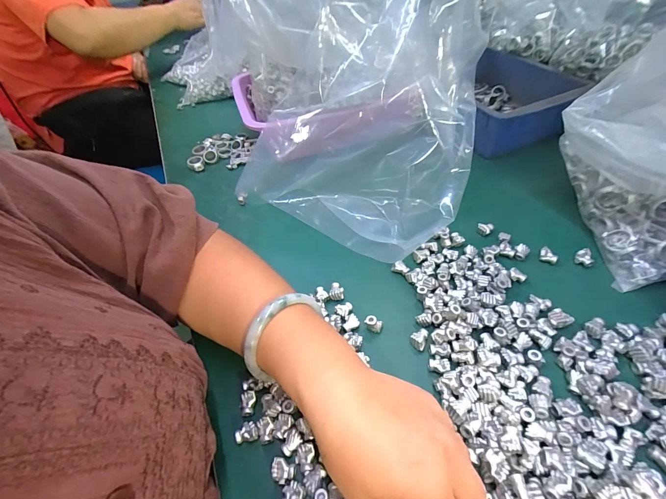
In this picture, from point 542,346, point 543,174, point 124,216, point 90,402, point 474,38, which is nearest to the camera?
point 90,402

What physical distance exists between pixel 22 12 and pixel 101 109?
244mm

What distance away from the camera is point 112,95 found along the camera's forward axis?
2.907ft

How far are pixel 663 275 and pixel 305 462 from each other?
36.9 cm

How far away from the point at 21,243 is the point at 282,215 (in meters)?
0.287

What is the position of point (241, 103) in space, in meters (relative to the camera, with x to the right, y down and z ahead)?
(-0.134, -0.213, 0.473)

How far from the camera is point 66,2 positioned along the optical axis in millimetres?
668

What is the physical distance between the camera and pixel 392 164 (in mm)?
411

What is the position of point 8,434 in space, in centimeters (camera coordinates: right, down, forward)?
(-12.3, 7.0, 12.3)

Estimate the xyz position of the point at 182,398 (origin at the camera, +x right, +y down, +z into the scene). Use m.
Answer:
(-0.088, 0.087, 0.189)

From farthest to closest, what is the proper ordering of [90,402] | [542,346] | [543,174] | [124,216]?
[543,174] → [542,346] → [124,216] → [90,402]

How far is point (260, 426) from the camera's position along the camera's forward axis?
0.824 ft

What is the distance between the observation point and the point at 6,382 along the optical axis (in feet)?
0.423

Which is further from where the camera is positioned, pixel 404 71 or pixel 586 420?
pixel 404 71

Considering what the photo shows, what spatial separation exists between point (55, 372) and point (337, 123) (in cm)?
42.0

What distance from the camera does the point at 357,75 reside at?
1.292ft

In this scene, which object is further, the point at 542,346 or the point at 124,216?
the point at 542,346

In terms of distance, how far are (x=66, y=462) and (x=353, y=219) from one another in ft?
1.077

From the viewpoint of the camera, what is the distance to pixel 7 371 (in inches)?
5.15

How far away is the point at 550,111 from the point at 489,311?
32.8cm

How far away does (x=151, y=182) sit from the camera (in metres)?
0.257

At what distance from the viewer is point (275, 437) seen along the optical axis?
247 mm
